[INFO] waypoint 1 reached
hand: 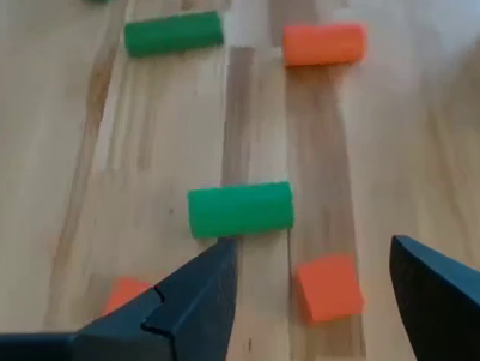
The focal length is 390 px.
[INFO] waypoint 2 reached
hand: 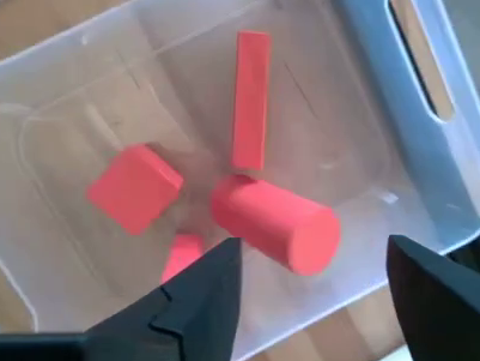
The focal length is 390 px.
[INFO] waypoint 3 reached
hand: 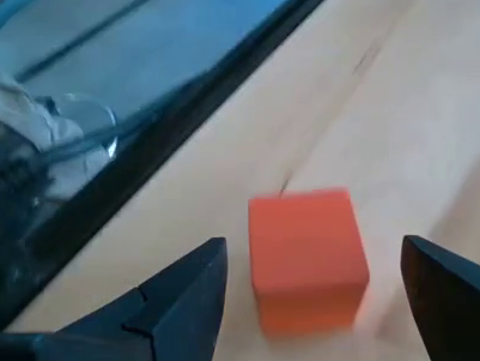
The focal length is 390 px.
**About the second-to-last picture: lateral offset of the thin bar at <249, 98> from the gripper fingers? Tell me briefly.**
Just about 2.5 centimetres left.

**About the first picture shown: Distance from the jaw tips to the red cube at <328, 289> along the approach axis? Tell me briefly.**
I'd say 8.1 centimetres.

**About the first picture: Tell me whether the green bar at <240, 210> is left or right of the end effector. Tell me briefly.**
Left.

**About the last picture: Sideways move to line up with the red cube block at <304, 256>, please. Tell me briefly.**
It comes to 0.5 centimetres left.

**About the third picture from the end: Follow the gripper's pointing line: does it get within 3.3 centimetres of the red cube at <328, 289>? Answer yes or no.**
no

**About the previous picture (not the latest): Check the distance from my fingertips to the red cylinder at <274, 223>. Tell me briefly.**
approx 5.0 centimetres

